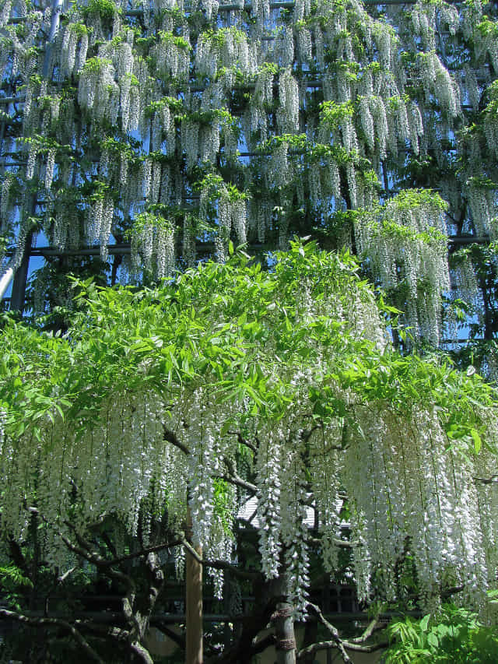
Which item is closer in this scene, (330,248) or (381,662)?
(381,662)

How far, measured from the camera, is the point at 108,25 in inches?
378

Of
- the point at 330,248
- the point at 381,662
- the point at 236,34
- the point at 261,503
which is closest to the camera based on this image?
the point at 261,503

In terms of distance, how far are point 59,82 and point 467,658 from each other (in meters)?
9.50

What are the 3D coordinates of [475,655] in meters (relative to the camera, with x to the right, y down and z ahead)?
(1.19, 1.69, 2.98)

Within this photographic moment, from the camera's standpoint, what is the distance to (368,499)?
3309 millimetres

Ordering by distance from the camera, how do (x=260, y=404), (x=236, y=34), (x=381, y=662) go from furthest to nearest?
1. (x=236, y=34)
2. (x=381, y=662)
3. (x=260, y=404)

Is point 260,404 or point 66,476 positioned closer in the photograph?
point 260,404

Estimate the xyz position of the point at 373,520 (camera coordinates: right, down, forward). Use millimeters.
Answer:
(723, 1090, 3301)

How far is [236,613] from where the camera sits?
20.1ft

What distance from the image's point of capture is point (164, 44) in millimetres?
9172

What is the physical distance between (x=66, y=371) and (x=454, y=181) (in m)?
7.02

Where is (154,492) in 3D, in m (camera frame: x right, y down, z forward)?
(-0.73, 1.24, 4.43)

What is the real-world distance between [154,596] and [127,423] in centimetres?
307

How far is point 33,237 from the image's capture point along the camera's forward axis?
8422 millimetres

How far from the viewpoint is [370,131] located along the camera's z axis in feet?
26.5

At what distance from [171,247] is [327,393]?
4.87 meters

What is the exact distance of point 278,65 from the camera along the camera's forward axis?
9219 millimetres

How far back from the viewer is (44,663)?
555 cm

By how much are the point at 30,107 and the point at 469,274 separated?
7052mm

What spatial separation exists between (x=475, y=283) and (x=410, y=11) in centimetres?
516

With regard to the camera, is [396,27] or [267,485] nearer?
[267,485]

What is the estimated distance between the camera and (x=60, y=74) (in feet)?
30.4
